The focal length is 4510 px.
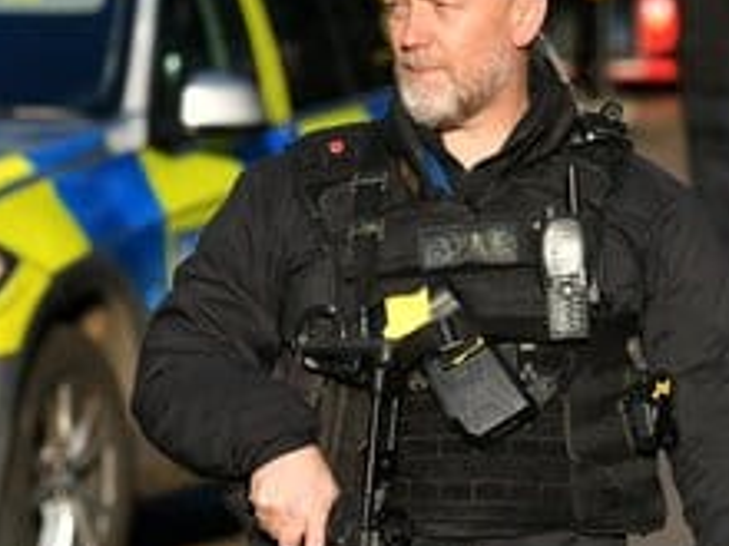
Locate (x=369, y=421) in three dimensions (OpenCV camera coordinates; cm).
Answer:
(1, 16, 484)

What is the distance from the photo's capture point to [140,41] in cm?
1104

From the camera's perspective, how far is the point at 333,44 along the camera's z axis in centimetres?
1218

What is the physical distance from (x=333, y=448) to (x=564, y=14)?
118ft

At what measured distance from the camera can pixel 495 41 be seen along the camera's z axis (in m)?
4.79

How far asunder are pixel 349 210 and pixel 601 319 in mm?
294

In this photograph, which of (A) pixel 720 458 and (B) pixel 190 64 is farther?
(B) pixel 190 64

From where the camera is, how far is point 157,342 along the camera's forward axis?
4905 mm

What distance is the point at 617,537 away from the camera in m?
4.90

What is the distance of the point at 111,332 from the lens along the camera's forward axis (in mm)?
10561

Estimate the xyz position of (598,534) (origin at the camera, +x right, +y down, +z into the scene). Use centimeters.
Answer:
(25, 28, 488)

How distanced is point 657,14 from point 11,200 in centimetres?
2650

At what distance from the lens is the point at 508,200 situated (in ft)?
15.9

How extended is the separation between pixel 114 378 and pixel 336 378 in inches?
225

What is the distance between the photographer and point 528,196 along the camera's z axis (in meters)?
4.86

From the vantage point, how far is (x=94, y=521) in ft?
34.1

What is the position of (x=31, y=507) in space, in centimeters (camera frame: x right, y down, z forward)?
(-74, 53, 1007)

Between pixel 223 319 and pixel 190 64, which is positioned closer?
pixel 223 319

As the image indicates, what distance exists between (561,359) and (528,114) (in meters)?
0.27

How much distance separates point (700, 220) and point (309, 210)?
0.43 meters
